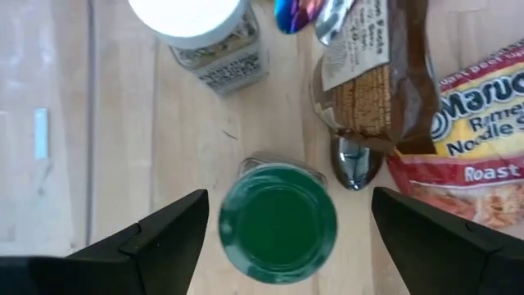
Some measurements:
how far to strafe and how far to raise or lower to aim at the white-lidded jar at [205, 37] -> About 3.2 cm left and 6.1 cm up.
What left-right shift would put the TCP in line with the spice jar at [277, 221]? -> About 0.5 cm left.
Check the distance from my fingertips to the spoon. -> Approximately 8.7 cm.
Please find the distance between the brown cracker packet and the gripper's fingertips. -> 5.9 cm away.
